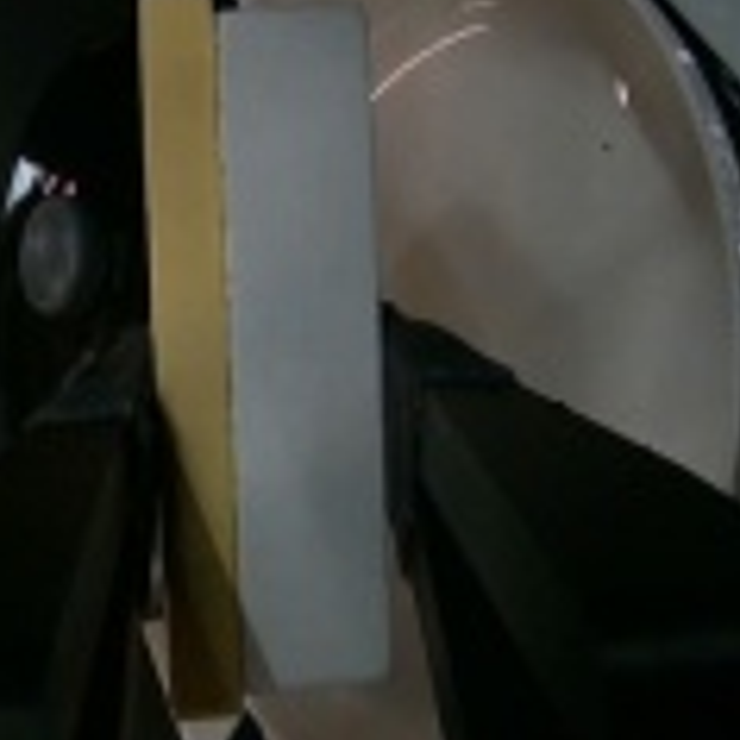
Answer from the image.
For the point at (53, 247) and the point at (260, 103), which is farther from the camera? -> point at (53, 247)
The point at (655, 536) or the point at (354, 536), which one's closer? -> point at (655, 536)
what depth is the point at (191, 191) at
[cm] -> 12.0
The point at (341, 617) is how far from the camera, in cm? -> 12.3
What's the depth to the point at (235, 692), in cm? -> 12.1
Say how far the point at (260, 103) is from the point at (191, 191). [cm] -> 1.2
How much is the distance from the point at (53, 247) to the point at (341, 617), in cm? -> 17.5
